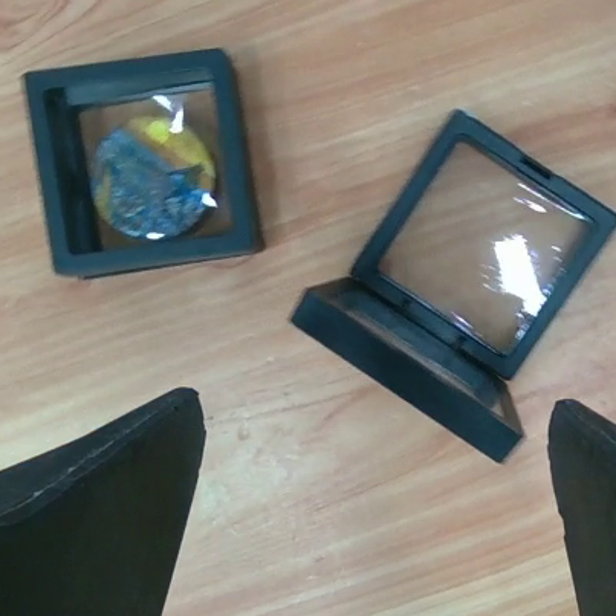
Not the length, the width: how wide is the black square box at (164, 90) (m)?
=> About 0.070 meters across.
